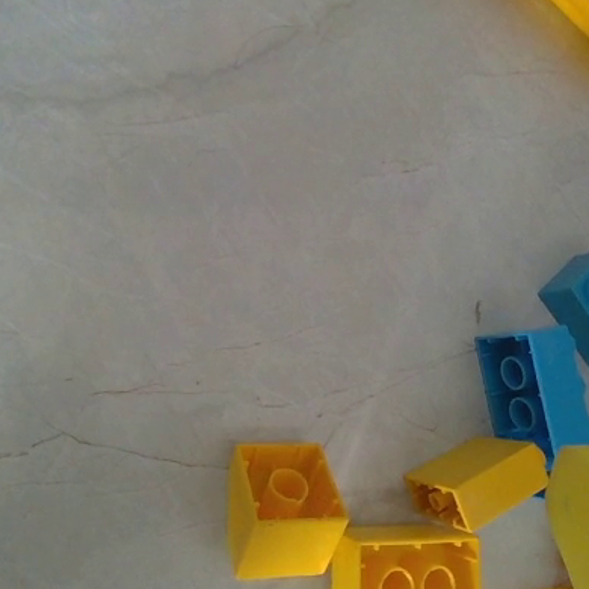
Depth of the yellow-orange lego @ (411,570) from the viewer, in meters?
0.199m
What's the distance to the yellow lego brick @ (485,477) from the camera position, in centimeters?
20.2cm
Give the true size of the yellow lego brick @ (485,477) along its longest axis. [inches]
1.9in
